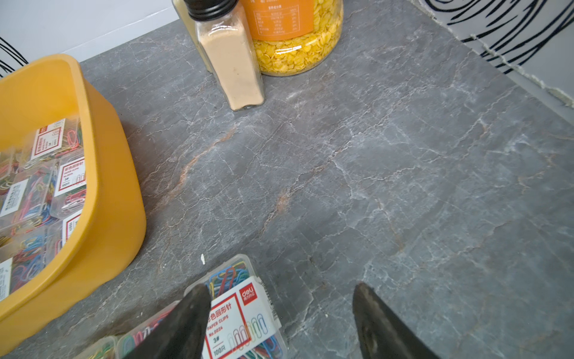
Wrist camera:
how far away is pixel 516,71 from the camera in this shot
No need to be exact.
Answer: approx. 24 centimetres
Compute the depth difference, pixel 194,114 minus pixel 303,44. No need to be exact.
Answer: approx. 4 centimetres
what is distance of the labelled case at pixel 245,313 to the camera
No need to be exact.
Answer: approx. 13 centimetres
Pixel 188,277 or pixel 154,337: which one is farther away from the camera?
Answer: pixel 188,277
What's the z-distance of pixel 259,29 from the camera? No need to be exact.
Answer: approx. 20 centimetres
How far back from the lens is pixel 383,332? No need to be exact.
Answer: approx. 7 centimetres
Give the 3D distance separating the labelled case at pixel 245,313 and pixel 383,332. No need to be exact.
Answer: approx. 9 centimetres
